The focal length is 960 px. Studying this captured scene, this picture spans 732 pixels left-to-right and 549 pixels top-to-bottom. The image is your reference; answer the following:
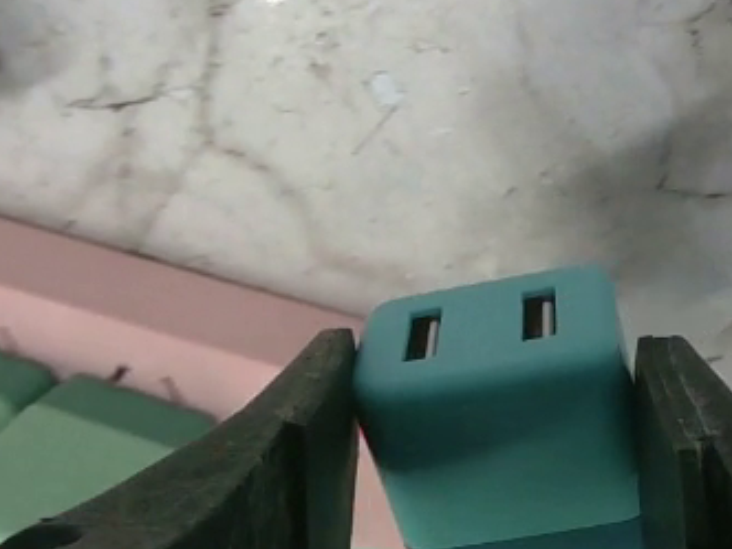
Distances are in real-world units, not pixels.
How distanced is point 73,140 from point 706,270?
148 millimetres

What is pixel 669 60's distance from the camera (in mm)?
167

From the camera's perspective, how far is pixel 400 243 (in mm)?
212

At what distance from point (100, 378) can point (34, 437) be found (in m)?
0.021

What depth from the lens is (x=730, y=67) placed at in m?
0.162

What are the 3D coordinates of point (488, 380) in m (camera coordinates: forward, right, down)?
(0.133, 0.017, 0.015)

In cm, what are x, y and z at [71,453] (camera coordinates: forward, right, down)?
(20.8, -5.7, 3.6)

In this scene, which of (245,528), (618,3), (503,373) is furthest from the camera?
(618,3)

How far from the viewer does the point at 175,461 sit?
10.1cm

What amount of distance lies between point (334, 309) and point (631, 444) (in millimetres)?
105

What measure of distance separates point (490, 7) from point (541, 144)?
2.8 centimetres

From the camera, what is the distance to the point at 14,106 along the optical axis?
0.788 ft

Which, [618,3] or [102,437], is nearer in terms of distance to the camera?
[618,3]

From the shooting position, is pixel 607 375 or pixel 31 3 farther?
pixel 31 3

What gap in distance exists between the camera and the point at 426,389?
0.446ft

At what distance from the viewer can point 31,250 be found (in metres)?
0.242

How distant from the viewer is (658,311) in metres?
0.193

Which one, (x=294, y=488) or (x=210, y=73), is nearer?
(x=294, y=488)

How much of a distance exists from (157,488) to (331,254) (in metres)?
0.131

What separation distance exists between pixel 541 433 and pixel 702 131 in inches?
2.80

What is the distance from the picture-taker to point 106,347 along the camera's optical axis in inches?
8.82

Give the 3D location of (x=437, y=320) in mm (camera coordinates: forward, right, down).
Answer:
(149, 12, 7)

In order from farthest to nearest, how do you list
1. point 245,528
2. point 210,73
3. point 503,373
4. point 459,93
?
point 210,73
point 459,93
point 503,373
point 245,528
